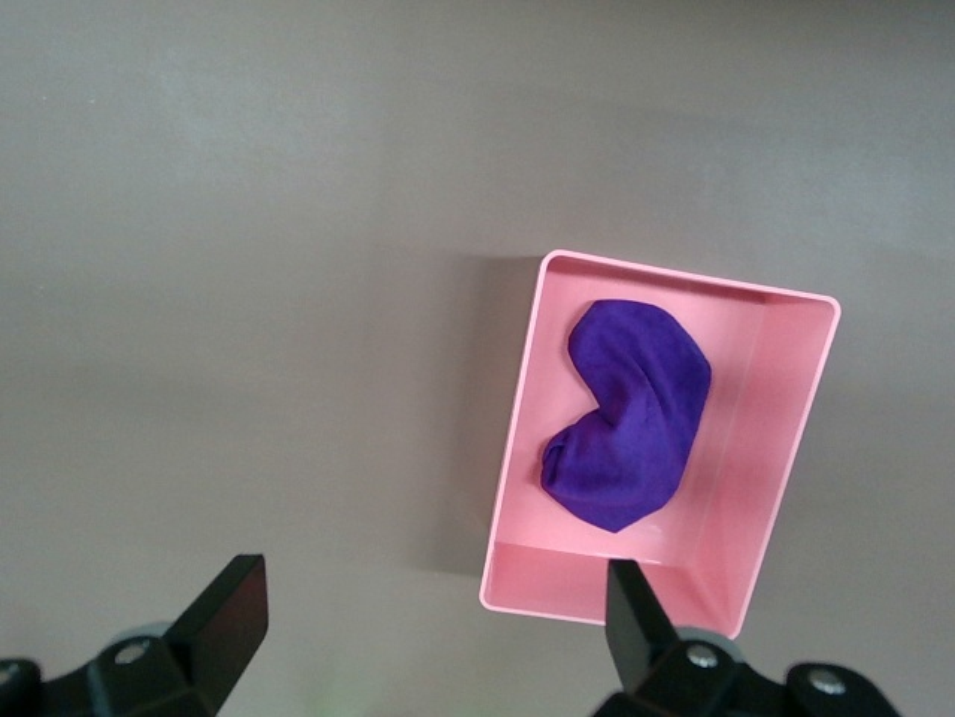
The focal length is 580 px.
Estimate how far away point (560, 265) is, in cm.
54.0
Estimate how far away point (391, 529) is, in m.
0.608
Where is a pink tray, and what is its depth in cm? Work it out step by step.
Location: (764, 336)
Endpoints: (510, 426), (788, 475)
Apparent span = √((788 - 510)² + (475 - 426)²) = 282 px
Real span ≈ 25.2 cm
Depth = focal length · real span / apparent span = 580 · 25.2 / 282 = 51.8 cm
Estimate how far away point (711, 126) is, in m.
0.515
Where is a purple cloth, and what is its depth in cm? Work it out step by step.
Location: (615, 463)
Endpoints: (602, 527), (651, 306)
Apparent span = √((651 - 602)² + (527 - 306)²) = 226 px
Real span ≈ 22.7 cm
Depth = focal length · real span / apparent span = 580 · 22.7 / 226 = 58.3 cm
